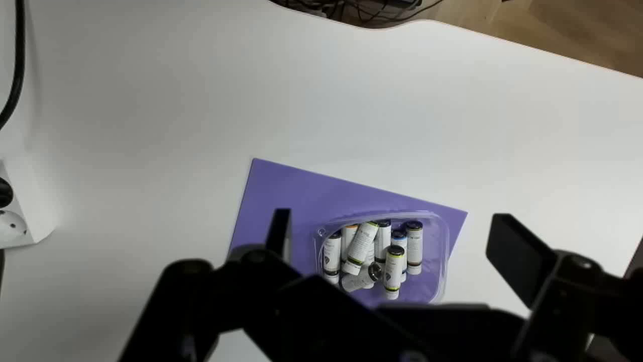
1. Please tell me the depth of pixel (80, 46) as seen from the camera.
408 millimeters.
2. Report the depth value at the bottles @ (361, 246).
492 millimeters.
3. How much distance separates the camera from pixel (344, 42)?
449 millimeters.
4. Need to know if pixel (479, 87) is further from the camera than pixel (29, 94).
Yes.
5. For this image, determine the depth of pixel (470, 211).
547 millimeters.
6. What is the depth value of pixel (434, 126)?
499 millimeters.
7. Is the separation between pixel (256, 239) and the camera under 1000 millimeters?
Yes.
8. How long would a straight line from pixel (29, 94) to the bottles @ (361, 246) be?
430 millimeters.
